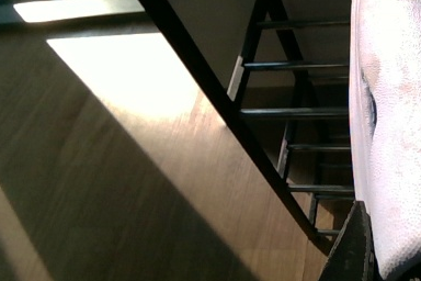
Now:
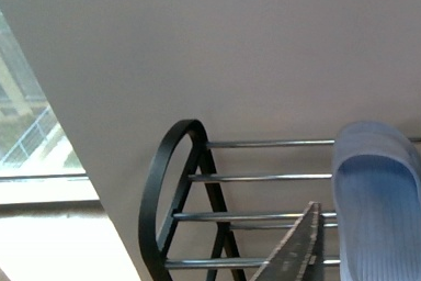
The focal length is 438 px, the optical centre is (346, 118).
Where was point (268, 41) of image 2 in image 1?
out of view
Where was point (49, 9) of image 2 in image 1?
out of view
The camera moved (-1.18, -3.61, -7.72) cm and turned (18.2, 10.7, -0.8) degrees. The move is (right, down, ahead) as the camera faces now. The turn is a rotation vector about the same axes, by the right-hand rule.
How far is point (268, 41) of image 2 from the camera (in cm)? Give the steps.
Match in image 1: out of view, so can't triangulate
Depth ≈ 50.2 cm
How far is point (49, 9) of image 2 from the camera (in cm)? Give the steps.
Match in image 1: out of view, so can't triangulate
Depth ≈ 47.0 cm
